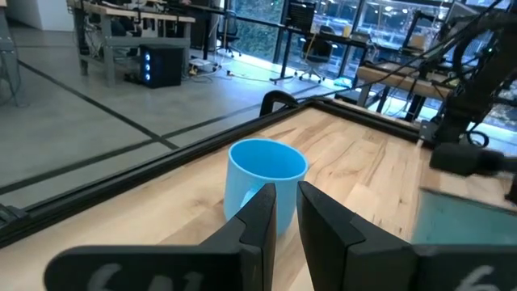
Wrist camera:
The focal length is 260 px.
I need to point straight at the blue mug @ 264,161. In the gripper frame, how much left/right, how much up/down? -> It's 7mm to the left and 71mm down.
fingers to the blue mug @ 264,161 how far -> 215mm away.
